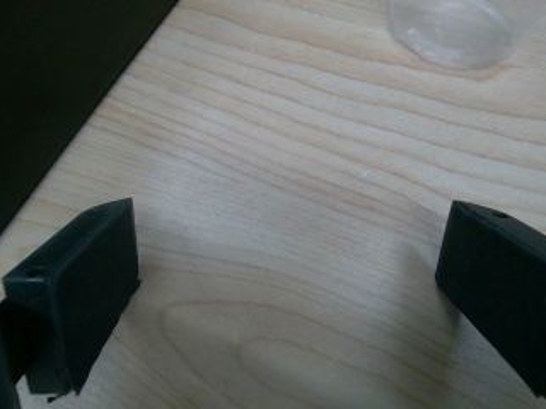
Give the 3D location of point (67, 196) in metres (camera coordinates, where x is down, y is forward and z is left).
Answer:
(-0.002, 0.109, 0.063)

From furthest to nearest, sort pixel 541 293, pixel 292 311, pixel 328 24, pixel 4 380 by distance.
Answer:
pixel 328 24 > pixel 292 311 > pixel 541 293 > pixel 4 380

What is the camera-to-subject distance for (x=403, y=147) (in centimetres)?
12.3

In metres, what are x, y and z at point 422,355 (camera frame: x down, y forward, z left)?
(0.037, 0.094, -0.037)

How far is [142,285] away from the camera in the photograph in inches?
3.84

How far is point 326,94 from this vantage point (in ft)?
0.433

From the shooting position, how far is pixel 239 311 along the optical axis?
96 mm

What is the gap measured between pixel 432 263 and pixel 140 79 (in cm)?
11.4

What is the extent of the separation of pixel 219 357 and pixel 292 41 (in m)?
0.116

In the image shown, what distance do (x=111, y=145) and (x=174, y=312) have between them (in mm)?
59

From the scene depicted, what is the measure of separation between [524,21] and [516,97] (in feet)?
0.146

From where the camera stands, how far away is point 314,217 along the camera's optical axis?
11.0 centimetres

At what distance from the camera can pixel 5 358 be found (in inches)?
1.79

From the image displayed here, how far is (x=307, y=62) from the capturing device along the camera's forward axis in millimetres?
139

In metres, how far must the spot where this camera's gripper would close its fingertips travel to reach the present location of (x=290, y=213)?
0.006

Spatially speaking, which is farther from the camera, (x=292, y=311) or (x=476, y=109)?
(x=476, y=109)

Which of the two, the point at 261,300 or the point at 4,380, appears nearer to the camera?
the point at 4,380

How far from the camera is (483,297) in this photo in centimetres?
7.8

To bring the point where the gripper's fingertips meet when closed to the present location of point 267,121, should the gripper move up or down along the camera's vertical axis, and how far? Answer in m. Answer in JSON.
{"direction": "up", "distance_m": 0.034}

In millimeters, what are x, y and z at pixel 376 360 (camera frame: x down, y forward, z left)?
(38, 93, -25)

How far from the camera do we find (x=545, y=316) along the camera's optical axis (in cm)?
6.4

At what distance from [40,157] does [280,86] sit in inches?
3.23

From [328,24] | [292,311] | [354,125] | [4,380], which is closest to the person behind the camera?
[4,380]

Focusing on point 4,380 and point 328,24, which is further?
point 328,24

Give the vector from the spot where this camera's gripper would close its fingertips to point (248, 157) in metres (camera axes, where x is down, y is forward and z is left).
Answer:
(-0.021, 0.006, 0.010)

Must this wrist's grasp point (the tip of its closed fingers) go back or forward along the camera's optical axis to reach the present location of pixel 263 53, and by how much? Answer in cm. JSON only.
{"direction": "forward", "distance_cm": 2.8}

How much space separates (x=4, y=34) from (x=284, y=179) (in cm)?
8.1
